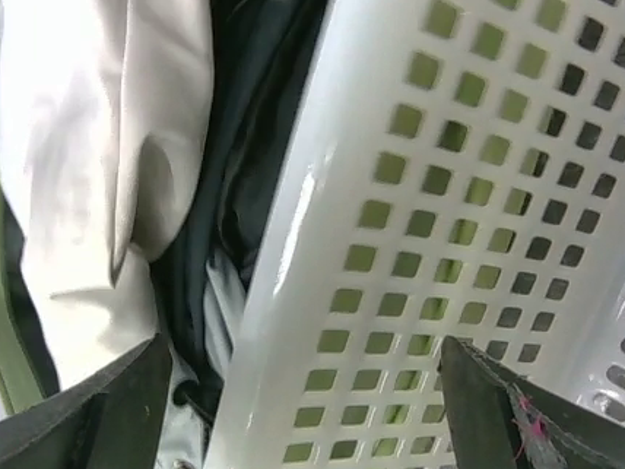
Imagine wiping the image blank with a sideways stroke beginning at the left border. Does the white garment at (104, 51) vanish ahead of the centre point?
yes
Right or left: which direction should I push the basket at (533, 173) to widen its gap from the photo's centre line?
right
